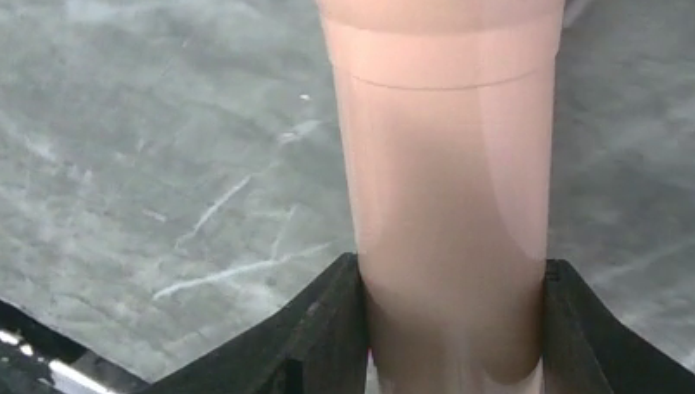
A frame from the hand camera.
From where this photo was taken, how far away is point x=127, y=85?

Approximately 18.1 centimetres

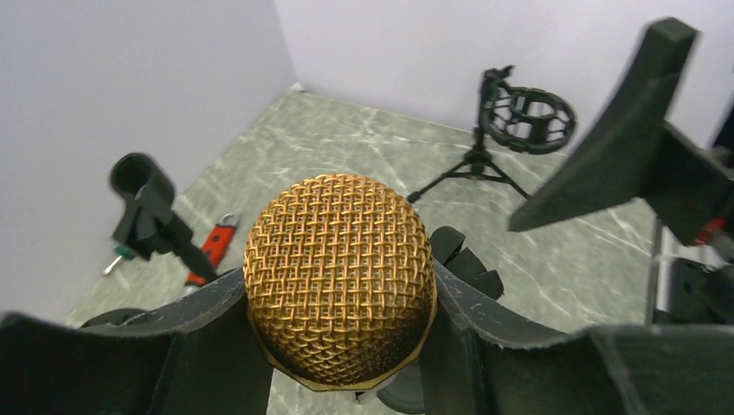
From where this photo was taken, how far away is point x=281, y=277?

Approximately 9.3 centimetres

